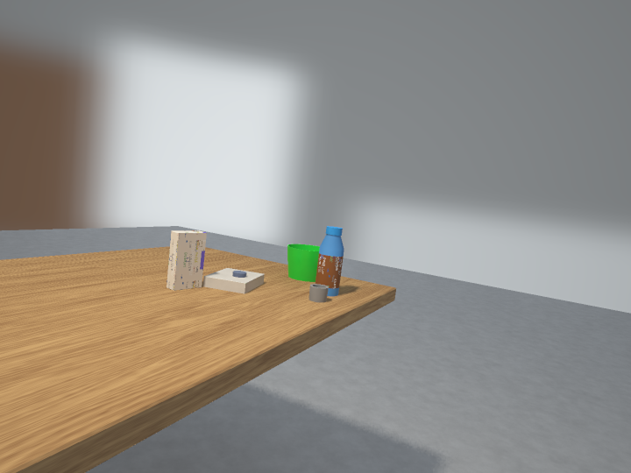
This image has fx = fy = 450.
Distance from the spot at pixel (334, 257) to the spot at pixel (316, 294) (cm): 8.5 centimeters
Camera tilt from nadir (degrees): 84 deg
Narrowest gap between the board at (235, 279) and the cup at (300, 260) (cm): 8.7 centimeters
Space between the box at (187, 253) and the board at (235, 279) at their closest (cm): 0.6 centimeters
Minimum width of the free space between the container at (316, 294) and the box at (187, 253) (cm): 18.5 centimeters
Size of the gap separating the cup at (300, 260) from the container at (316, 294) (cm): 12.5 centimeters
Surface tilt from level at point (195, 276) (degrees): 90 deg
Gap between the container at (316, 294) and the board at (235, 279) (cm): 10.3 centimeters
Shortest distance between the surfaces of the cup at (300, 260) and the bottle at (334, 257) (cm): 5.9 centimeters
